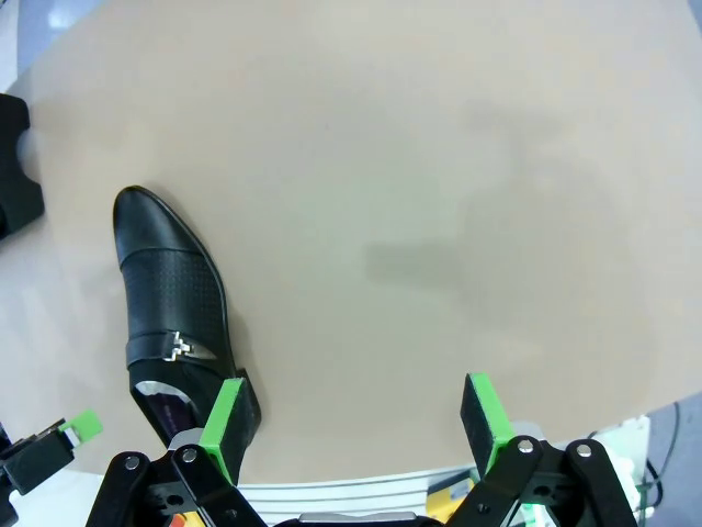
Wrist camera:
The depth of point (126, 184) is 36 centimetres.
Looking at point (10, 334) and point (145, 82), the one further back is point (10, 334).
From where the picture was taken, point (564, 51) is about 26 centimetres away.
The camera is separated from point (260, 326) by 36 centimetres.
The depth of point (454, 42) is 28 centimetres.
From the lens, point (610, 344) is about 30 centimetres away.
